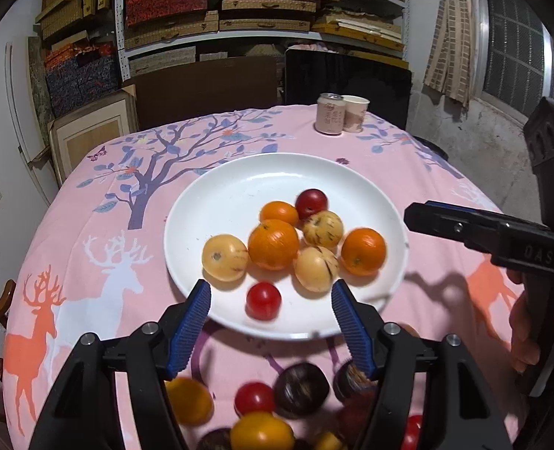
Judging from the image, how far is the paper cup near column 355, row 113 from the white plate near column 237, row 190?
36.7 centimeters

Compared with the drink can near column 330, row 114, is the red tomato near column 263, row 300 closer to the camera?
yes

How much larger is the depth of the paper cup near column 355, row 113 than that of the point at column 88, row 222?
21.8 centimeters

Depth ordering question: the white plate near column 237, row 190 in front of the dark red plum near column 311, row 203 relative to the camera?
no

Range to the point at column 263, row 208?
23.6 centimeters

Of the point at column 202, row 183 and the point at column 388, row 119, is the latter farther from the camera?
yes

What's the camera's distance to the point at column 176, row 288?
20.3 centimeters

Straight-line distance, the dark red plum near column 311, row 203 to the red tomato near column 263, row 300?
11.5 centimeters

